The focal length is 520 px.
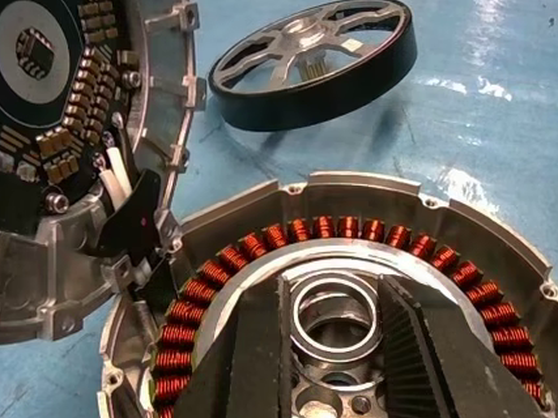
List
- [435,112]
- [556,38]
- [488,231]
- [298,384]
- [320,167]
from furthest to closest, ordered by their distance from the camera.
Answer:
[556,38]
[435,112]
[320,167]
[488,231]
[298,384]

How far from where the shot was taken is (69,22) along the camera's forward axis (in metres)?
0.091

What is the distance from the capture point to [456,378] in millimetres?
66

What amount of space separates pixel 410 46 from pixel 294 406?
0.486 feet

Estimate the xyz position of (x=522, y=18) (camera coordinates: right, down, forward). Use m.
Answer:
(0.131, -0.102, 0.281)

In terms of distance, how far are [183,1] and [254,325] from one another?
7.3cm

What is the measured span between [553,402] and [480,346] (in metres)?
0.033

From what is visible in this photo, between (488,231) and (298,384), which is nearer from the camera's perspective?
(298,384)

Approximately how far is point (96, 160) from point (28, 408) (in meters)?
0.067

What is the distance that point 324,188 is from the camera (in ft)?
0.423

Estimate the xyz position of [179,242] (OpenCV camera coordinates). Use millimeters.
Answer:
(-22, 8, 117)

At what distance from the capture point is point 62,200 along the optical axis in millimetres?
90

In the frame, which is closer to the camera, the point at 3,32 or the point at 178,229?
the point at 3,32

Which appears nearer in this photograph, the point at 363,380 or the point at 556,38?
the point at 363,380

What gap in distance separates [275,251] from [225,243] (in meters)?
0.014

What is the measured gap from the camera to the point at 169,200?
117 mm

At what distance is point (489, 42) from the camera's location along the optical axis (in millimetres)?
262

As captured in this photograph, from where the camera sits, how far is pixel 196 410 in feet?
0.219

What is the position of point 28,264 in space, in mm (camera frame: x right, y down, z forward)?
(-39, 9, 81)

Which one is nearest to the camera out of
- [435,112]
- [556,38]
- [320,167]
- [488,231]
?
[488,231]

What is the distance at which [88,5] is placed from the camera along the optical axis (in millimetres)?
94

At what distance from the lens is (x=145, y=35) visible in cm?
10.5
